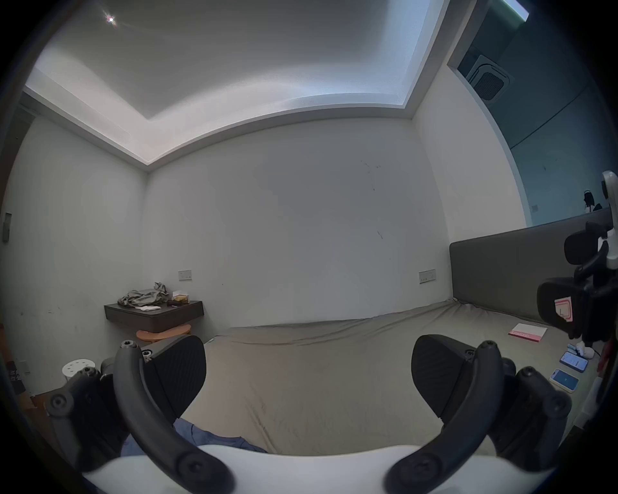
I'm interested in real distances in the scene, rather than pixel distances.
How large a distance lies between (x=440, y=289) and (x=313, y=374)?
1309 millimetres

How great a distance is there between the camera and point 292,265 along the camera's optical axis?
1.44m

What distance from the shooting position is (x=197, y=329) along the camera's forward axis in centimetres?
146.2

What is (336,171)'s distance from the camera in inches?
58.01

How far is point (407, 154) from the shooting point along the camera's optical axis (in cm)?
143.7

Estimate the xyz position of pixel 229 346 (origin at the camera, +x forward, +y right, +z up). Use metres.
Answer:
(1.021, -0.527, -0.655)

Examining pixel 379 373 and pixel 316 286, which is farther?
pixel 316 286

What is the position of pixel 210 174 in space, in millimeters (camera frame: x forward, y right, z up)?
(1568, -986, 734)

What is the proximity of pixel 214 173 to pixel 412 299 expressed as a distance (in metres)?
2.16

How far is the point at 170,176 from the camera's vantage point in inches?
63.60

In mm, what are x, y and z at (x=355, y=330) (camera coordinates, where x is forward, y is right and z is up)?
(1132, 310, -560)

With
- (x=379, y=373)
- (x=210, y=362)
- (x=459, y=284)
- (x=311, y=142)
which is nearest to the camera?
(x=379, y=373)

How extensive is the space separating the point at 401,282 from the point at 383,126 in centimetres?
150.4

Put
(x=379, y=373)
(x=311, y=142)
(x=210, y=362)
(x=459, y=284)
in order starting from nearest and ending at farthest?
(x=379, y=373)
(x=210, y=362)
(x=459, y=284)
(x=311, y=142)

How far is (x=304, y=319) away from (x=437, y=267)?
122.9cm

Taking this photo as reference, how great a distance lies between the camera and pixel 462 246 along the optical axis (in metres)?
1.12

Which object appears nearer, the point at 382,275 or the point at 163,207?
the point at 382,275

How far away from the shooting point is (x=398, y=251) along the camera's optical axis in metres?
1.38

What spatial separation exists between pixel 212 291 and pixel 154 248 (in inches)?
37.04

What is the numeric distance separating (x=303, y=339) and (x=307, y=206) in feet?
3.29

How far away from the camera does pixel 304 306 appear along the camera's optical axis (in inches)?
55.30

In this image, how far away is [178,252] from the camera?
60.25 inches
